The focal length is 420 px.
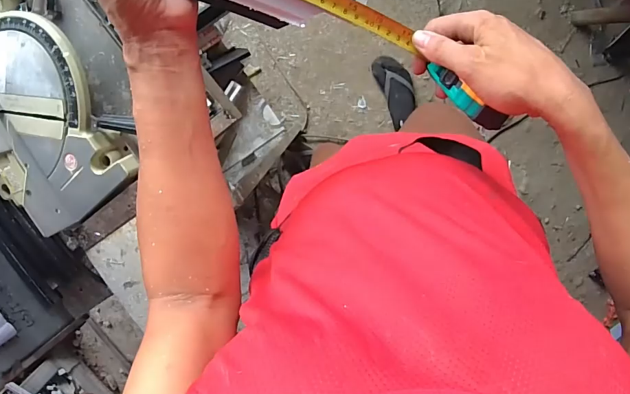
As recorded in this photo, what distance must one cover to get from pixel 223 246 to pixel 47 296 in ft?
1.823

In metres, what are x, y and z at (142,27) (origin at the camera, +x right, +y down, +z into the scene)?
(-0.126, -0.127, 0.277)

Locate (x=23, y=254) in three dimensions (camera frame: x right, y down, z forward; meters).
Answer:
(-0.542, 0.124, 0.651)

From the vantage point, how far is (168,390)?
0.809 ft

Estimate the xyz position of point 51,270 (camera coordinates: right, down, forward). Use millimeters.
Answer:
(-484, 151, 665)

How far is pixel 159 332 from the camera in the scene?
299 millimetres

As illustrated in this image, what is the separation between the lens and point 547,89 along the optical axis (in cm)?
25.2

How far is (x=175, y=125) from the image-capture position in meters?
0.312

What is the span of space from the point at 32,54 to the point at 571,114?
0.688 meters

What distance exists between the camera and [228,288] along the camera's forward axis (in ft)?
1.191

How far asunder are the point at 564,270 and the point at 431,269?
156.1 centimetres

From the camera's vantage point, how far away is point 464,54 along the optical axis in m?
0.279

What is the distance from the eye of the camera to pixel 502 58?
26.3 centimetres

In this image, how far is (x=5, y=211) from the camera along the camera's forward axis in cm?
62.7

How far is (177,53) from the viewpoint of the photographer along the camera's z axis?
30.1 cm
